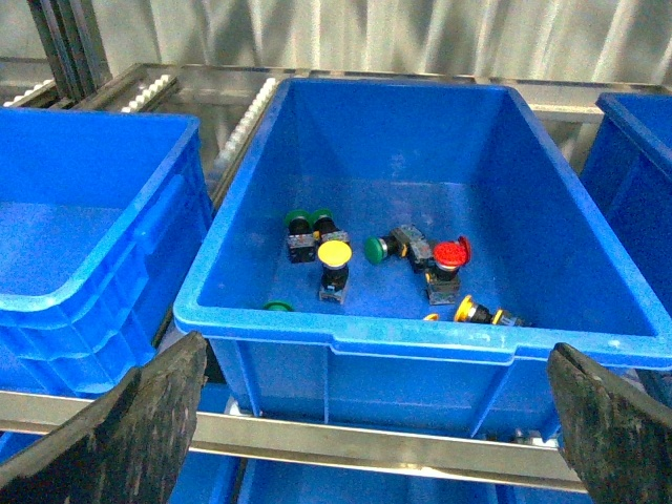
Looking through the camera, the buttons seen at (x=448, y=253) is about 522mm away.
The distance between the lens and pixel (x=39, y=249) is 589mm.
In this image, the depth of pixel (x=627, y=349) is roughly 271mm.
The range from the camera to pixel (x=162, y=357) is 88mm.
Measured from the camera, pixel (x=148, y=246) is 401mm away.
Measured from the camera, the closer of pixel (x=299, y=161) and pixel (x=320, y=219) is pixel (x=320, y=219).
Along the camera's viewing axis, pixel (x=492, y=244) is 608mm out.
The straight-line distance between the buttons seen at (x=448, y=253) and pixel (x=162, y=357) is 470mm.
